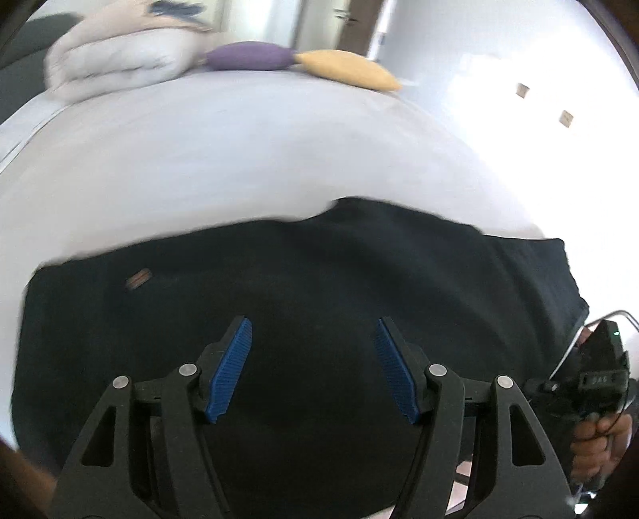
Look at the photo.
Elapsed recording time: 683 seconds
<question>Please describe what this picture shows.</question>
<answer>The picture shows two black gripper jaws with blue pads in front of a dark piece of fabric laid on a white bed, with cushions and folded bedding in the background.</answer>
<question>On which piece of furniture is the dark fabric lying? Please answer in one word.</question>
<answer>Bed</answer>
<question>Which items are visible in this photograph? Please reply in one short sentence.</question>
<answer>The visible items are a bed, a dark cloth, a purple cushion, a yellow cushion, folded bedding, gripper jaws and a hand holding a black device.</answer>
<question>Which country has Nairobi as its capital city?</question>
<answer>Kenya</answer>
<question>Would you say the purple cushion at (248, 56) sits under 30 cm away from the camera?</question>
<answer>No</answer>
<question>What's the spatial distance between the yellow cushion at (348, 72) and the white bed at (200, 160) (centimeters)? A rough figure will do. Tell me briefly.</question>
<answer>Roughly 73 cm.</answer>
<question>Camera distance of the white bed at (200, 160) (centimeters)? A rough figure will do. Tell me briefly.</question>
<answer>Roughly 29 cm.</answer>
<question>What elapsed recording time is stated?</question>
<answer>683 seconds</answer>
